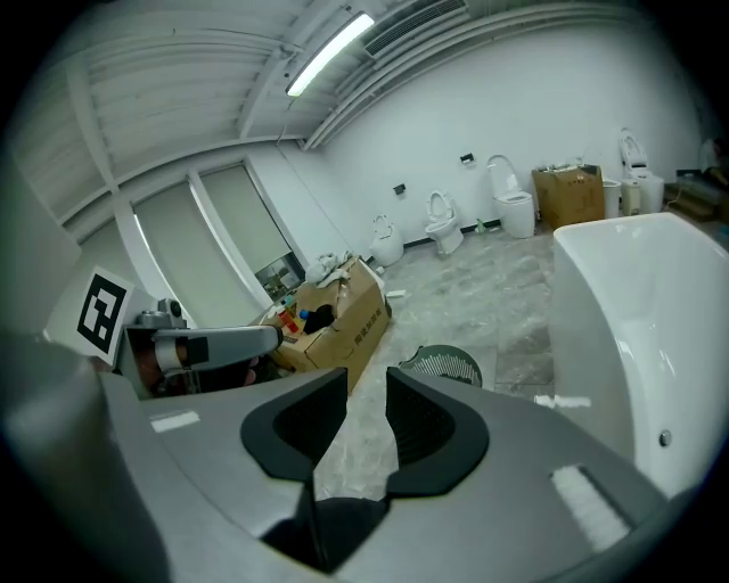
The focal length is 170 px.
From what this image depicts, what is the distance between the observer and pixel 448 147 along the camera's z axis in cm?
182.9

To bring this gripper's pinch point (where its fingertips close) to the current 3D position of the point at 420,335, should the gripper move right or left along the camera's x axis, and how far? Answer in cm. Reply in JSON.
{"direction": "right", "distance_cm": 39.0}

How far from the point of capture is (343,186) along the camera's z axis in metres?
2.898

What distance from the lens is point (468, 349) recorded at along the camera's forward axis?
35.02 inches

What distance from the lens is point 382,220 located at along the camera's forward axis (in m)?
2.679

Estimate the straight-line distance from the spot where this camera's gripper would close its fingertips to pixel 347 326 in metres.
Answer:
0.998

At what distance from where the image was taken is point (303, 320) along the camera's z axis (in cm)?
123.1

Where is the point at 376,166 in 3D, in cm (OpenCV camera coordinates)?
(14.1, -183.3, 245.5)

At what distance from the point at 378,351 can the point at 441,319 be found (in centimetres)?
52.8

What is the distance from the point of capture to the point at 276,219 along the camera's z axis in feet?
7.145

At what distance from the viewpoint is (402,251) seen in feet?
9.166

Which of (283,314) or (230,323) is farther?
(230,323)

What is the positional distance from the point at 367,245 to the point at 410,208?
1.067 metres

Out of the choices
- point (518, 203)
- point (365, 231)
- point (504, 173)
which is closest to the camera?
point (518, 203)

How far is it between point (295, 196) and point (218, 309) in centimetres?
183.6

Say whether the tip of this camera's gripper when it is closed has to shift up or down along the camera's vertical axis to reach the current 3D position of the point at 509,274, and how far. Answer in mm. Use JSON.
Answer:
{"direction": "up", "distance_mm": 107}

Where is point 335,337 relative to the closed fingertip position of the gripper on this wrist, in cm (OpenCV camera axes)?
(-18.5, 28.3, 88.4)

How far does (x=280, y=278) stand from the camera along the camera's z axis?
7.514 ft

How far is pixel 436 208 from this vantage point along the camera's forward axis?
7.017ft

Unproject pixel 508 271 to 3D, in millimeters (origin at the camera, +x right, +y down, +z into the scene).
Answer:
(1213, -85, 1240)

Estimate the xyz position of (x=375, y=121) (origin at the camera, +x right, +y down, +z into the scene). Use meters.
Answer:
(0.115, -2.400, 2.022)

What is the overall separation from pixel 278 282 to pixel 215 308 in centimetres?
87.4

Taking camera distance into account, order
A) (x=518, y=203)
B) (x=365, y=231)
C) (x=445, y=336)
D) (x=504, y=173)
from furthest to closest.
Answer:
1. (x=365, y=231)
2. (x=504, y=173)
3. (x=518, y=203)
4. (x=445, y=336)

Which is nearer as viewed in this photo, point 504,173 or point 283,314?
point 283,314

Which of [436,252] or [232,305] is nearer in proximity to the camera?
[232,305]

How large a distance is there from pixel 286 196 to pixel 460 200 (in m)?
2.491

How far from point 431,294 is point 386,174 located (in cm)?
204.7
